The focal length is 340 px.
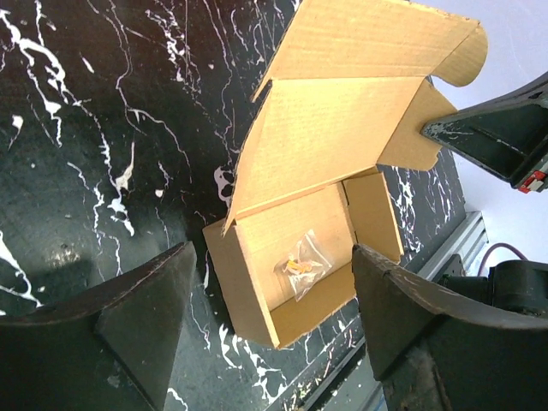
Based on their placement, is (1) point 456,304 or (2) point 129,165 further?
(2) point 129,165

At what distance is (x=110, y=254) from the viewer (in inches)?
8.34

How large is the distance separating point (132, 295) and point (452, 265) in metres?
0.593

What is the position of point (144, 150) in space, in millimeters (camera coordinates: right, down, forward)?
(-93, -42, 237)

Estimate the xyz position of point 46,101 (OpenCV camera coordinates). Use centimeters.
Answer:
(-13.8, -6.5, 20.0)

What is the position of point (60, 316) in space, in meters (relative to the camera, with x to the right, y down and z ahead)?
(-0.043, 0.021, 0.066)

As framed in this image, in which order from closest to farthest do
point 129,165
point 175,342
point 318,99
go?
point 175,342
point 318,99
point 129,165

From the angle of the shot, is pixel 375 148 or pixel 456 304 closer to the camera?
pixel 456 304

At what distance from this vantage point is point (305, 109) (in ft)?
0.645

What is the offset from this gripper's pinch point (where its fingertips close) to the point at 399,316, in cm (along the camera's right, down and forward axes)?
(3.7, 1.1, -5.6)

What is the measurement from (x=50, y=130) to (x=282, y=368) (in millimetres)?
255

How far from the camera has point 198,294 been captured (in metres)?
0.249

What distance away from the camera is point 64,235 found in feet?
0.644

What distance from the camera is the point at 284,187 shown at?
24.1 cm

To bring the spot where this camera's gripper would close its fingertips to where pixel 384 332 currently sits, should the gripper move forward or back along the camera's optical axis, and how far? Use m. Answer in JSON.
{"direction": "back", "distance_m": 0.044}

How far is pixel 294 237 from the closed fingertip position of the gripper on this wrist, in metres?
0.170

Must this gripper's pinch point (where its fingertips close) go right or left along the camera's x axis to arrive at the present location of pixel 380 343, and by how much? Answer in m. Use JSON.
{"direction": "right", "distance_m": 0.037}

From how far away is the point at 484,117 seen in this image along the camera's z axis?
0.260 meters

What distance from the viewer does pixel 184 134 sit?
261mm

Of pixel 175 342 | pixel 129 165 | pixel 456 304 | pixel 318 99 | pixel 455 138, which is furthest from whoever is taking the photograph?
pixel 455 138

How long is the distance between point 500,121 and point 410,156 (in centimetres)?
7.5

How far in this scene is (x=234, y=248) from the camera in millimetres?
226

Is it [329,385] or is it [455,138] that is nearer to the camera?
[455,138]

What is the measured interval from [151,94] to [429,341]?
24.3cm

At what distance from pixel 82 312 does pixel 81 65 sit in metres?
0.206

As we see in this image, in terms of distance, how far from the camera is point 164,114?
252mm

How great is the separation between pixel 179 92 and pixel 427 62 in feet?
0.623
